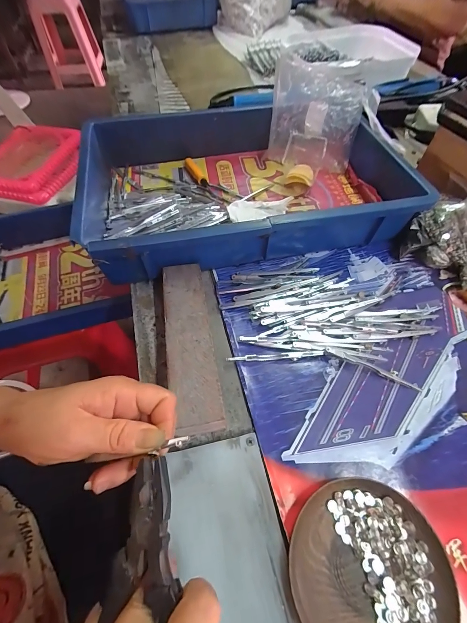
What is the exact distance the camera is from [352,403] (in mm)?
287

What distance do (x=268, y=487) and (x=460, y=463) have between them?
0.588 feet

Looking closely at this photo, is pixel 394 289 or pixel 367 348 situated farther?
pixel 394 289

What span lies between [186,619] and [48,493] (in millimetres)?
356

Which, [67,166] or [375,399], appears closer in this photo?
[375,399]

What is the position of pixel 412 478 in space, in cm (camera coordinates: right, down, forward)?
(15.8, 14.7, 25.0)

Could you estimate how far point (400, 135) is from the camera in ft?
1.88

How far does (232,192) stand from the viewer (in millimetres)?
463

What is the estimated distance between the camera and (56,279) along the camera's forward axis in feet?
1.91

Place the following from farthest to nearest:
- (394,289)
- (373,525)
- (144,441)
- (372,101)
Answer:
(372,101), (394,289), (373,525), (144,441)

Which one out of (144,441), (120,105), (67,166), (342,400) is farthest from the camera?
(67,166)

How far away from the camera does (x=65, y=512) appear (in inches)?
15.51

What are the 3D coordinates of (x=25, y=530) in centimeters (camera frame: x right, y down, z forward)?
(-20.9, 22.0, 28.6)

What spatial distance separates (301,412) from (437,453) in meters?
0.13

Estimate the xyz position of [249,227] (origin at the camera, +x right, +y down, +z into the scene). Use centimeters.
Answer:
(1.8, -9.2, 30.9)

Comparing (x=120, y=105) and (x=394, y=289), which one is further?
(x=120, y=105)

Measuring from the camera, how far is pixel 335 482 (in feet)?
0.78

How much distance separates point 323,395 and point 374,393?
54 millimetres

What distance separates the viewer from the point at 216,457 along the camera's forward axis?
0.820ft

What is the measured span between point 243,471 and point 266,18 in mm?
1235

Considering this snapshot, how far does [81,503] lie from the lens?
402 mm

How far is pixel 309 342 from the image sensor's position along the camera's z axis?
1.023ft

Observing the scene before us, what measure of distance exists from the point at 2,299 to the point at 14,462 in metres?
0.33
